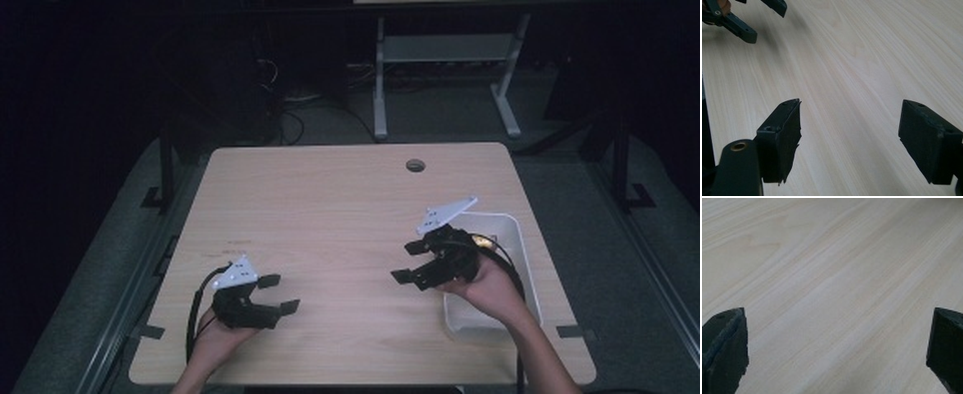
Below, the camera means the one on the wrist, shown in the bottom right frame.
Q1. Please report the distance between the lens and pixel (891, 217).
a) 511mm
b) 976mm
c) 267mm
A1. c) 267mm

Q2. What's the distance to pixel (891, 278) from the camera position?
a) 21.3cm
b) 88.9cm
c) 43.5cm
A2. a) 21.3cm

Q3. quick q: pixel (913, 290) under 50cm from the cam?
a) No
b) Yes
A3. b) Yes

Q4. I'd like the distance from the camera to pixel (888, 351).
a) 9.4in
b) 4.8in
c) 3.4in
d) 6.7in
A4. d) 6.7in

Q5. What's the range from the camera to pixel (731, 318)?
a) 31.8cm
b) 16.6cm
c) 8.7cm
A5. c) 8.7cm

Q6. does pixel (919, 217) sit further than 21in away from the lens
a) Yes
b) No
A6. b) No

